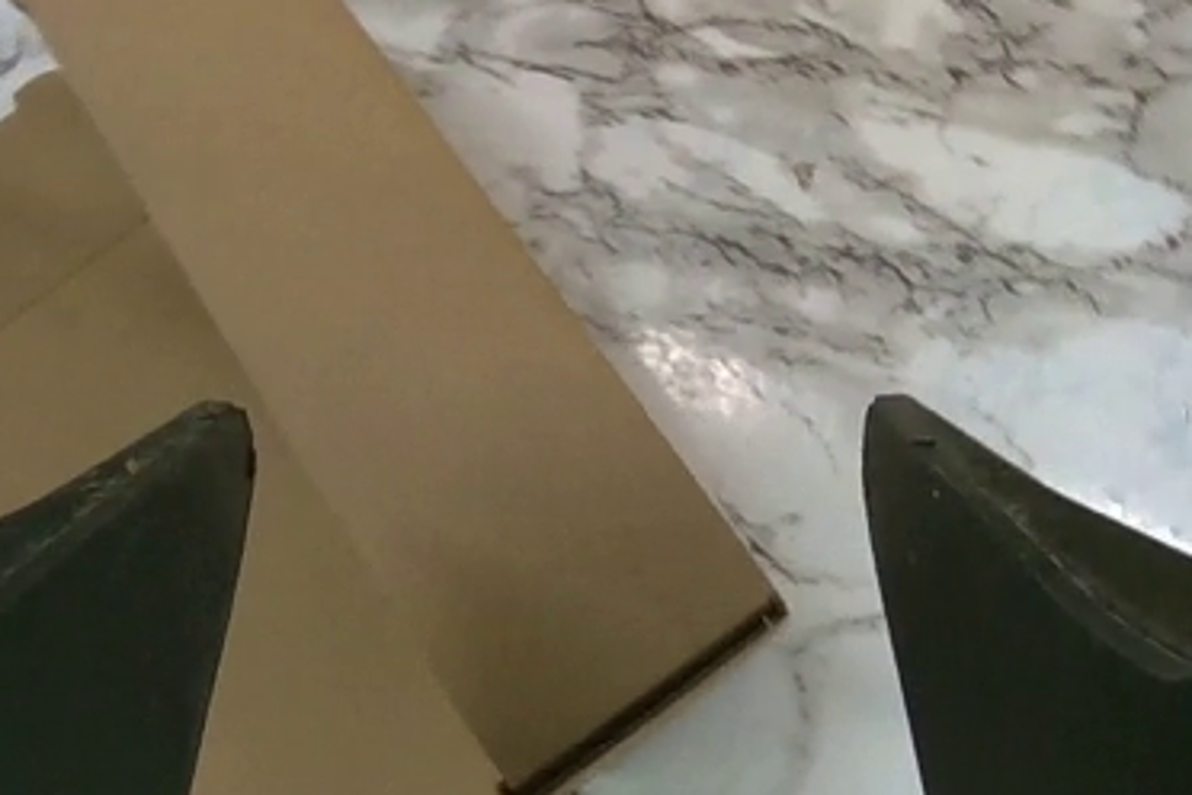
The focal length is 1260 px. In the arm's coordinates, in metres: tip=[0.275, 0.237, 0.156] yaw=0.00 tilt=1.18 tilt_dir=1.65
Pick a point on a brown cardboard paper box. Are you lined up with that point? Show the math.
Brown cardboard paper box: pixel (225, 209)
Going straight down, the gripper lands at: (627, 482)
Offset right in the image ~ -0.068 m
Offset up in the image ~ 0.048 m
Image right, in the arm's axes = (cos(yaw), sin(yaw)) = (cos(0.00), sin(0.00)) = (1.000, 0.000)
Image up, in the arm's axes = (-sin(yaw), cos(yaw)) = (0.000, 1.000)
Move = offset right * image right + offset up * image up = -0.068 * (1.000, 0.000) + 0.048 * (0.000, 1.000) = (-0.068, 0.048) m
Target = tip + move = (0.275, 0.237) + (-0.068, 0.048) = (0.207, 0.285) m
Length of the move = sqrt((-0.068)**2 + 0.048**2) = 0.083 m
Lined up (within 0.02 m)? 0.083 >= 0.02, so no
